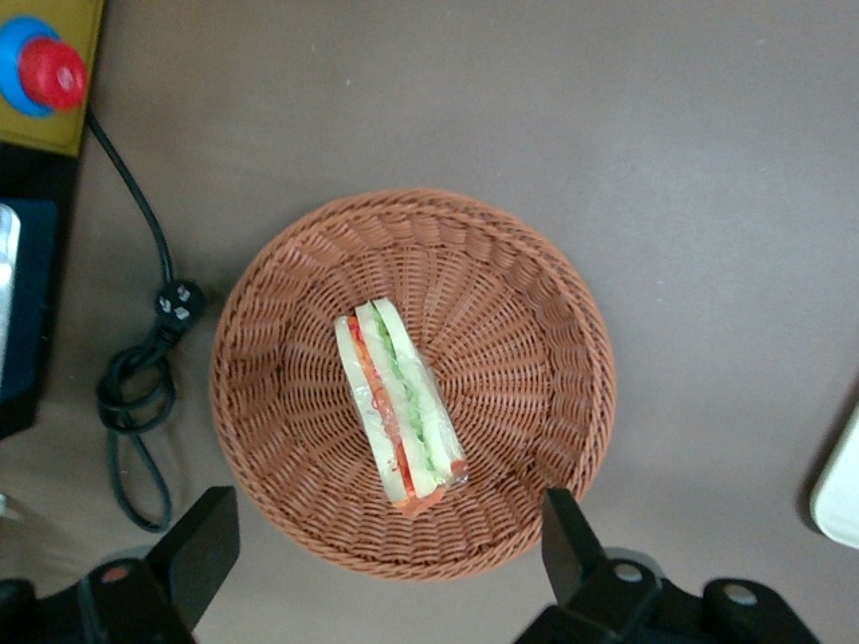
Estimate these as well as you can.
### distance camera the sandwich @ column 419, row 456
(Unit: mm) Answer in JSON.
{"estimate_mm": 316}

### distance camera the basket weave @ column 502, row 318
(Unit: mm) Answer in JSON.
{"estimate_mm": 399}

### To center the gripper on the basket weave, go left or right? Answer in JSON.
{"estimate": "right"}

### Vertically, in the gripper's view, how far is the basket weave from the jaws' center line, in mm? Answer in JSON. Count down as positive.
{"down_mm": -21}

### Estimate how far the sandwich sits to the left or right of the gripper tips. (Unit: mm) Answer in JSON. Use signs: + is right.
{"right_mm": 5}

